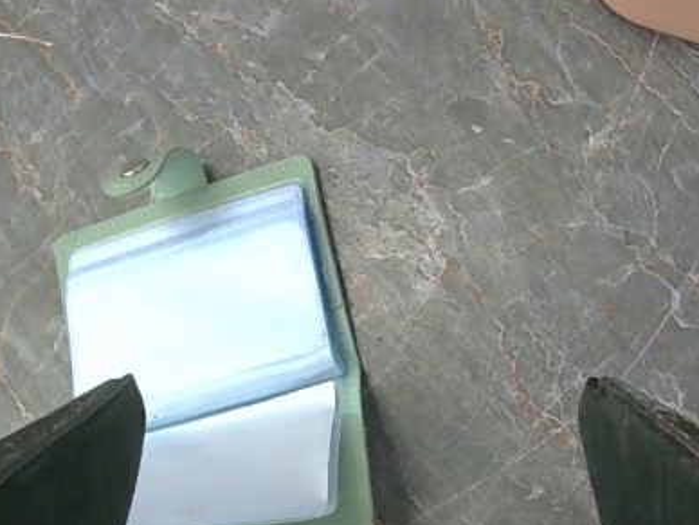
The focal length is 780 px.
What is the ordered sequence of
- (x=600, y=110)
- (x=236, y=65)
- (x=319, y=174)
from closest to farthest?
1. (x=600, y=110)
2. (x=319, y=174)
3. (x=236, y=65)

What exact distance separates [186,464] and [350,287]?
0.078 m

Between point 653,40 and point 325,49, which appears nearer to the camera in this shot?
point 653,40

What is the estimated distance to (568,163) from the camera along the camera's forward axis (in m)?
0.256

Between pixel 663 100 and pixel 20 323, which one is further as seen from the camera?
pixel 20 323

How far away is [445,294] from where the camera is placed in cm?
25.5

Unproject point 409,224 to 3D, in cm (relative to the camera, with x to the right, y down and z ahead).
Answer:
(2.1, -1.2, 26.5)

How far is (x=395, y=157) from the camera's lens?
273 mm

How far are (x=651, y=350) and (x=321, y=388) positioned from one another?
0.102 meters

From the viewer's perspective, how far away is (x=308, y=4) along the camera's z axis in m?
0.299

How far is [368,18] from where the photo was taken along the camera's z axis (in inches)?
11.44

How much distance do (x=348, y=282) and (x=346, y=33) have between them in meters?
0.094

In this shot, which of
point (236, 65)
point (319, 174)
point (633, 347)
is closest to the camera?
point (633, 347)

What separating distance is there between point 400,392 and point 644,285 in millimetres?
83

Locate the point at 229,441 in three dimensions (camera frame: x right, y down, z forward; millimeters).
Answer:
(-38, 56, 244)

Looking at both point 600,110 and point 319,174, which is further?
point 319,174

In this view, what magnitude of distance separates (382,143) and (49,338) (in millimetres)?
143

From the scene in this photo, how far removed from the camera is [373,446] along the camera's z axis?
249mm

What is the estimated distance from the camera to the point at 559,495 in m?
0.229

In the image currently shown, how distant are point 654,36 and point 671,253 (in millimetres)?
74

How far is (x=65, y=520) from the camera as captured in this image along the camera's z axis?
0.362ft

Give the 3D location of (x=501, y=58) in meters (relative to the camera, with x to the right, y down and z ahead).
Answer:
(0.053, -0.070, 0.272)

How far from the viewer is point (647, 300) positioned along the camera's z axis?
0.238 m
